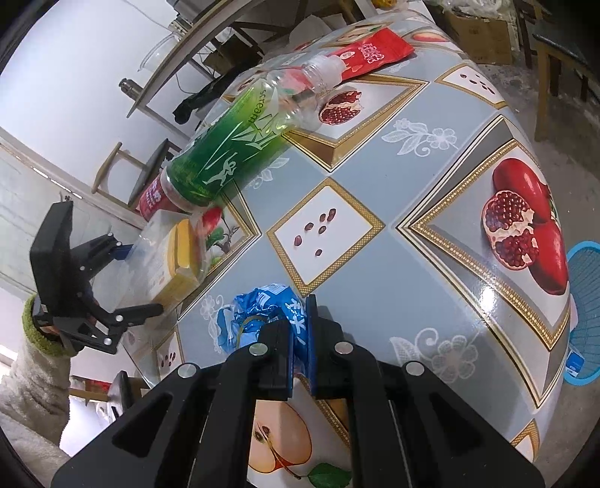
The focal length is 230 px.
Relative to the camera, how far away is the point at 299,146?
0.685 feet

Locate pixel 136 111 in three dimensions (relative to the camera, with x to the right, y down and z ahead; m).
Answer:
(-1.132, -0.960, 1.115)

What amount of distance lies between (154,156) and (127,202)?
14.27 inches

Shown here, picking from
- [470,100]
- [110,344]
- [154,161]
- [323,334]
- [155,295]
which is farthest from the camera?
[154,161]

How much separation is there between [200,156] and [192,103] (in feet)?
3.645

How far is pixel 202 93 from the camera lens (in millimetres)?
930

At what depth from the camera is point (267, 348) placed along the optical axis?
7.7 centimetres

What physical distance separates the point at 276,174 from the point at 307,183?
0.043 meters

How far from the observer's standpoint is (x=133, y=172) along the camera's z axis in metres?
1.237

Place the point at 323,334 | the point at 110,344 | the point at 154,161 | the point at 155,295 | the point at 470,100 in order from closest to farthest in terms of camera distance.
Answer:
the point at 323,334 < the point at 470,100 < the point at 110,344 < the point at 155,295 < the point at 154,161

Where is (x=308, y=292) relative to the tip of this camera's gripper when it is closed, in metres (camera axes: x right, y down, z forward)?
(0.006, -0.008, 0.013)

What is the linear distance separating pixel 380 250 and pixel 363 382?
81 millimetres

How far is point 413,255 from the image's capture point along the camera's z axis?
111mm

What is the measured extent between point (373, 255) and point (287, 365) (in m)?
0.080

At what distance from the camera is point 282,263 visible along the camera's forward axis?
16.3 centimetres

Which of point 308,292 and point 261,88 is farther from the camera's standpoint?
point 261,88

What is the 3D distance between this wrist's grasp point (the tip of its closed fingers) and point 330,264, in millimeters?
34

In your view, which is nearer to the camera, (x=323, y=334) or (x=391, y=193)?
(x=323, y=334)

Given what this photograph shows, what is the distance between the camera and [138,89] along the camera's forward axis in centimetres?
73.3

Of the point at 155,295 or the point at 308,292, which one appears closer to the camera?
the point at 308,292

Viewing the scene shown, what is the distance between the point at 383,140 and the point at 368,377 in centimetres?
15.9

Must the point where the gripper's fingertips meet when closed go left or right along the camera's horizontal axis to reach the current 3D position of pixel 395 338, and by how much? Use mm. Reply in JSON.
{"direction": "right", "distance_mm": 47}

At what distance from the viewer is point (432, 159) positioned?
0.122m

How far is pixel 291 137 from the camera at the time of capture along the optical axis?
0.224 metres

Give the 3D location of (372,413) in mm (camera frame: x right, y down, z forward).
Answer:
(20, 43, 47)

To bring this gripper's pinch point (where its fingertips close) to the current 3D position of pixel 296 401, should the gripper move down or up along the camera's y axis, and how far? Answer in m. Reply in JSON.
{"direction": "down", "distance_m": 0.055}

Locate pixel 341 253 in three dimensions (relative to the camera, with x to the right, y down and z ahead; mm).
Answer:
(27, 3, 140)
